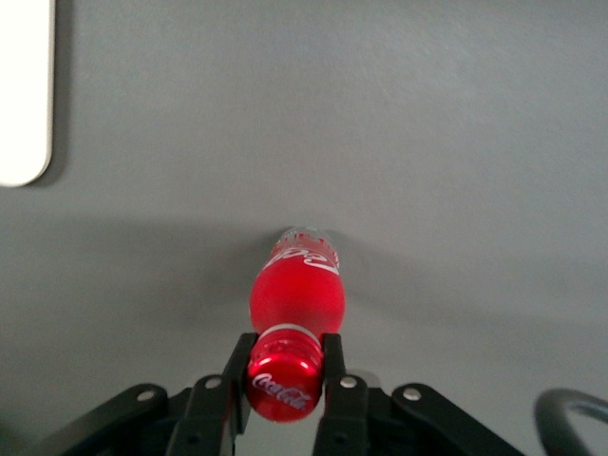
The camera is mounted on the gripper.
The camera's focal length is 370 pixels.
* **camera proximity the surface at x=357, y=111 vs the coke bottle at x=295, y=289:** The coke bottle at x=295, y=289.
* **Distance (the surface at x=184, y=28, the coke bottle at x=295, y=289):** 24.9 centimeters.
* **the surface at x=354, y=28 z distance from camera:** 29.2 centimeters.
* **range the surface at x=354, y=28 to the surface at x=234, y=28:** 9.7 centimeters.
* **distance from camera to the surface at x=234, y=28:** 29.1 centimeters.
